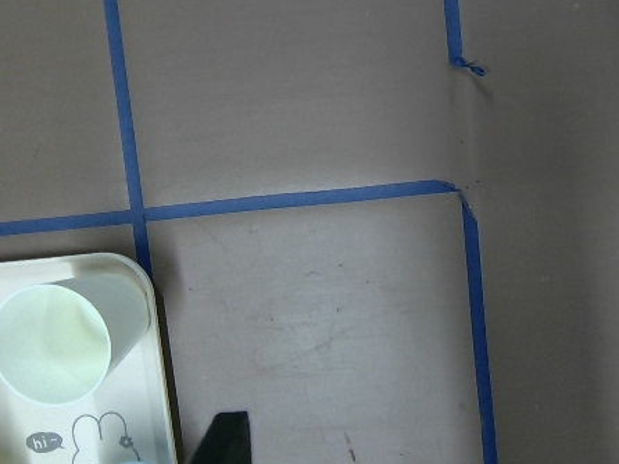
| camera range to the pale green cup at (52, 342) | 0.46 meters |
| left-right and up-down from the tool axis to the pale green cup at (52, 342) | 0.27 meters left / 0.08 meters down |
